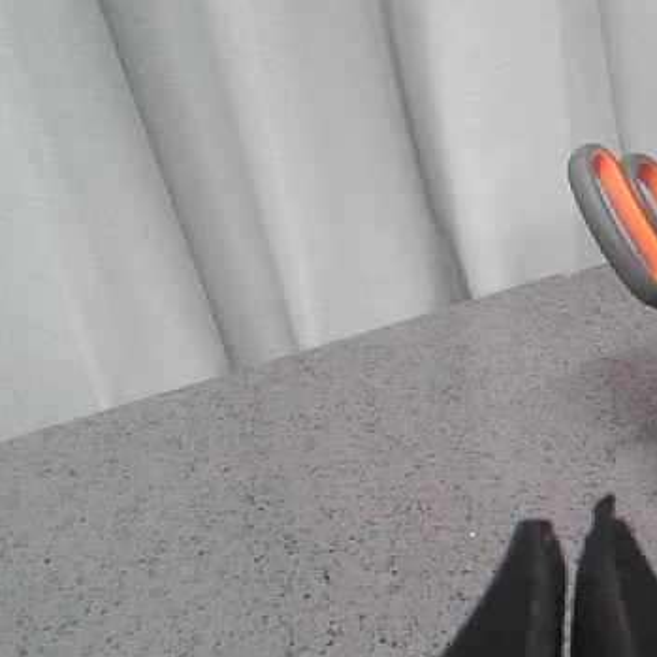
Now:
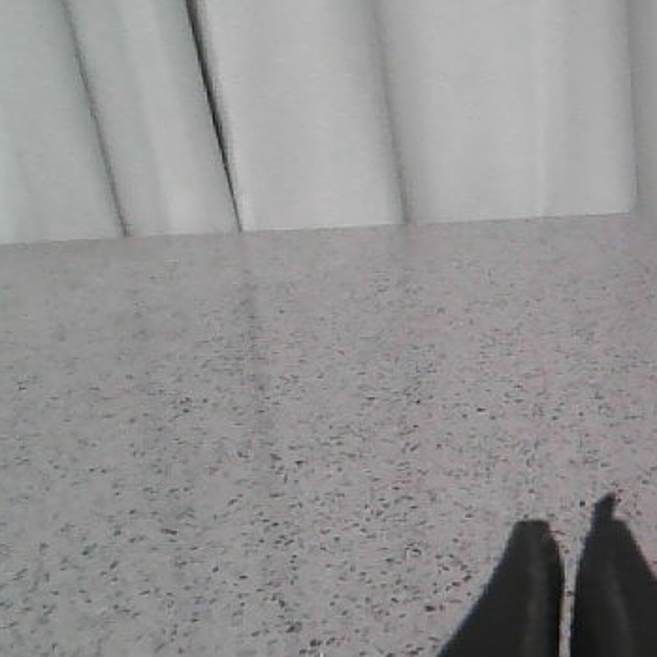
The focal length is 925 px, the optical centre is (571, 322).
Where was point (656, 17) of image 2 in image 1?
[194, 152]
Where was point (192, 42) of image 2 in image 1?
out of view
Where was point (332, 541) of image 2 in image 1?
out of view
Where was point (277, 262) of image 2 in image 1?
out of view
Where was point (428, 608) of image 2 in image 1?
out of view
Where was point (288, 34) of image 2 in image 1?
out of view
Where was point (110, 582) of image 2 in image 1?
out of view
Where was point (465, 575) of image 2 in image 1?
out of view
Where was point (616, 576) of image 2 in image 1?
on the gripper
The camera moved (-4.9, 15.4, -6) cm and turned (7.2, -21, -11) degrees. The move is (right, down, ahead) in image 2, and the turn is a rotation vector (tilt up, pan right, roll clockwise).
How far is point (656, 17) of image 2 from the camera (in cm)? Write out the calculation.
In image 1: (194, 152)
Lens distortion: small
With the camera's turn undone = (194, 152) rotated by (-7.2, 21, 11) degrees = (578, 246)
Parallax in y = 246 - 17 = 229 px
Pixels from centre = 246 - 322 = -76 px
Depth = (focal length * move down - pixels from centre * move ahead) / parallax = (925 * 15.4 - (-76) * (-6)) / 229 = (14245 - 456) / 229 = 13789 / 229 = 60.2 cm
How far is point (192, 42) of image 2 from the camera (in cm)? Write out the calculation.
In image 1: out of view, so can't triangulate
Depth by eye ~ 56.3 cm
